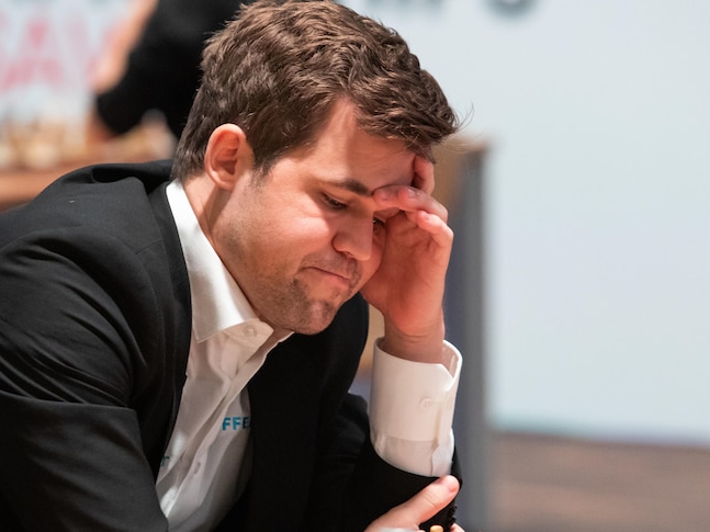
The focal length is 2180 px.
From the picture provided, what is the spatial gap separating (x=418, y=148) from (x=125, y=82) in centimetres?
322

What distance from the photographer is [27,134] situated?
878cm

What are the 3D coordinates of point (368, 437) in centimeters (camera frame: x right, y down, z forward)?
(2, 26, 337)

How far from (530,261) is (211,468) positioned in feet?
16.6

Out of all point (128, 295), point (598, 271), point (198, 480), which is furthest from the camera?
point (598, 271)

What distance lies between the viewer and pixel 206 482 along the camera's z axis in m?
3.19

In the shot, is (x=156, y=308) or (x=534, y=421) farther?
(x=534, y=421)

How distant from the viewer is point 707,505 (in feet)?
24.0

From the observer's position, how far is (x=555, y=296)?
26.8 feet

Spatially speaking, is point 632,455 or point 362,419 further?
point 632,455

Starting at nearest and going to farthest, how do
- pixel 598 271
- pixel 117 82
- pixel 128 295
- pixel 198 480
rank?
pixel 128 295
pixel 198 480
pixel 117 82
pixel 598 271

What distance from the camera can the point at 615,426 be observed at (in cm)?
824

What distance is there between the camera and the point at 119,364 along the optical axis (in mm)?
2610

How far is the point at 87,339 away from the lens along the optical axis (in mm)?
2563

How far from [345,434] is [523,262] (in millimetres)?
4764

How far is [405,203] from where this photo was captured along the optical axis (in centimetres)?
303

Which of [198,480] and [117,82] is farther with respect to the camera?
[117,82]

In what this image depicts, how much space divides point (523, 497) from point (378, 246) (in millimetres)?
4311

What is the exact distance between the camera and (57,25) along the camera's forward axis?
9191 mm

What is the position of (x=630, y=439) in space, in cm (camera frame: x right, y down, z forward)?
(104, 66, 824)

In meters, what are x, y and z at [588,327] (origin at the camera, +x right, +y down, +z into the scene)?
(0.87, 0.23, 8.13)

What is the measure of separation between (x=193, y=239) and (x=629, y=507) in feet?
14.7

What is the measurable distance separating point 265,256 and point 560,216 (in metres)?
5.19
